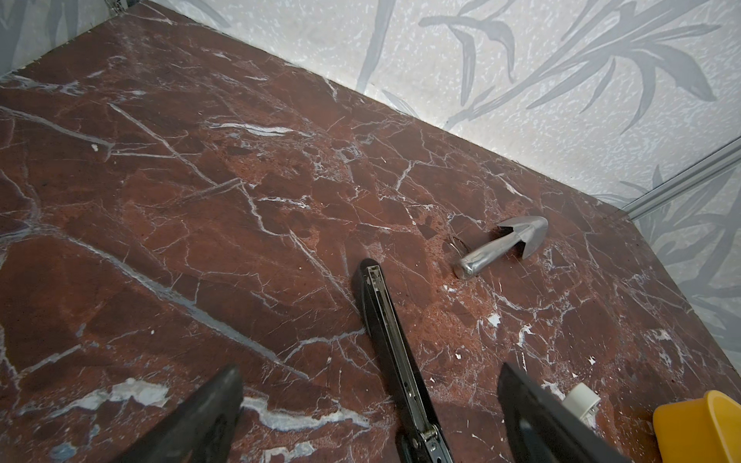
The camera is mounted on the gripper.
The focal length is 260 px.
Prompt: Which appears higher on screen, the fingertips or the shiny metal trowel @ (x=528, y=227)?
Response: the shiny metal trowel @ (x=528, y=227)

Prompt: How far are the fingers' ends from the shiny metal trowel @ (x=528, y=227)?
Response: 40.9 cm

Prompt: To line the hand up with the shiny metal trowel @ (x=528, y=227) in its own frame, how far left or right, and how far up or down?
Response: right 25.7 cm, down 9.2 cm

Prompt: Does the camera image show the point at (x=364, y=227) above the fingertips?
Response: yes

